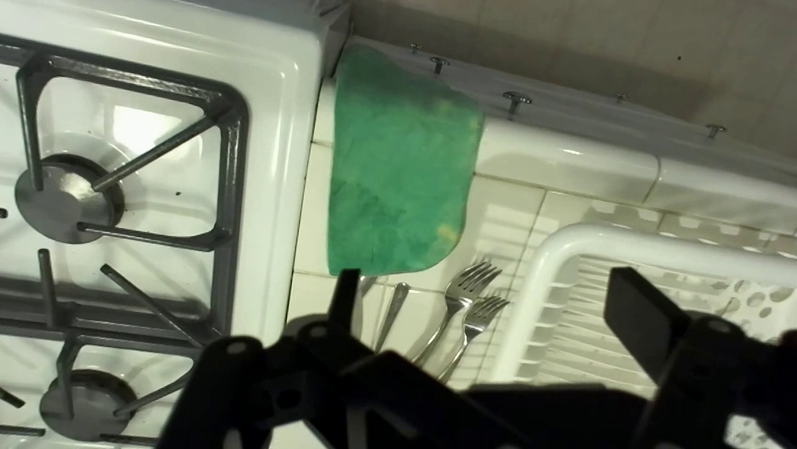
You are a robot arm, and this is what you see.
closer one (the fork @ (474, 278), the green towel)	green towel
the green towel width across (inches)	4.2
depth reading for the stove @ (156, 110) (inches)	13.7
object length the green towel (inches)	6.2
